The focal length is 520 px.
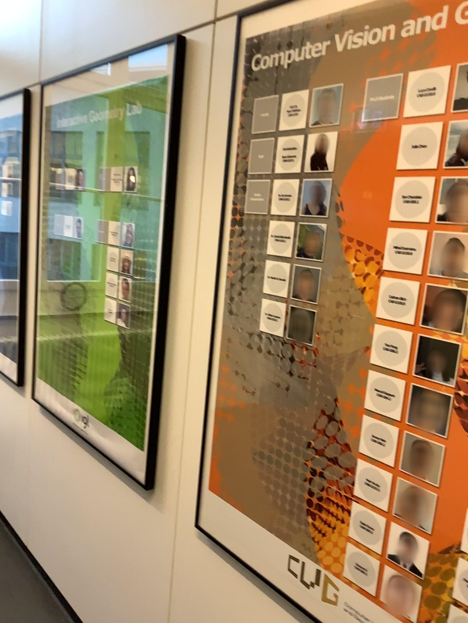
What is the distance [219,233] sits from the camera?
4.37ft

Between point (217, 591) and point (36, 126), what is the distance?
189 cm

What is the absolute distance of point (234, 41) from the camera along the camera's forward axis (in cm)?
126

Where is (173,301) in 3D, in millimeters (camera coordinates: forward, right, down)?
(1488, -172, -8)

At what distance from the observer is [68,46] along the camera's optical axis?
6.44 ft

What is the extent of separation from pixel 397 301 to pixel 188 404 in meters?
0.74

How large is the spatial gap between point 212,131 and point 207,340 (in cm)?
55

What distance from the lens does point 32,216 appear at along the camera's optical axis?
2.19 meters

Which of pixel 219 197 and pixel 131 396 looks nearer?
pixel 219 197

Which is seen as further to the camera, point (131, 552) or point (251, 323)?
point (131, 552)

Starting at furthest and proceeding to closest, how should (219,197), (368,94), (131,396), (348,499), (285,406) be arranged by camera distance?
(131,396) > (219,197) > (285,406) > (348,499) > (368,94)

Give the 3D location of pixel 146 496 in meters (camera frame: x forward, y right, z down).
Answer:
(1.65, -0.28, 0.61)

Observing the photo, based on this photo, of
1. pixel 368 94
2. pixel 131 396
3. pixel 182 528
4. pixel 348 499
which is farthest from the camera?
pixel 131 396

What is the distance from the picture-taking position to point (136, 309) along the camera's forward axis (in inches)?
64.3

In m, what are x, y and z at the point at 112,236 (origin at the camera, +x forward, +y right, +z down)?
(1.70, -0.40, -0.23)

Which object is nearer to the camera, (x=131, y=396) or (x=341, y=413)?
(x=341, y=413)

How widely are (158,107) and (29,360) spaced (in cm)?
136

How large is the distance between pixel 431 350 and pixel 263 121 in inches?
24.5

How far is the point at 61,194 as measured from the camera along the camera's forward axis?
6.66ft

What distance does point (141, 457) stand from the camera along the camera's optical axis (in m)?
1.63

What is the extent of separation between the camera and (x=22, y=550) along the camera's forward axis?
2.53 m

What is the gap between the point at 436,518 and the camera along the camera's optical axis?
0.88m

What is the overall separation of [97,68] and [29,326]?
112 centimetres
